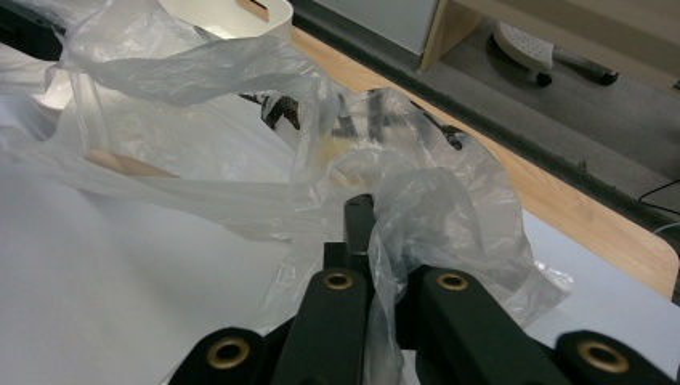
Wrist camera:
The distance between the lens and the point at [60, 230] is 32 cm.
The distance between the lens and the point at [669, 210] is 120 cm.
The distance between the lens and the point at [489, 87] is 154 cm.
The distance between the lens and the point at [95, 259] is 30 cm.
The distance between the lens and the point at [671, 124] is 149 cm.
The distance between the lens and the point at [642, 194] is 123 cm.
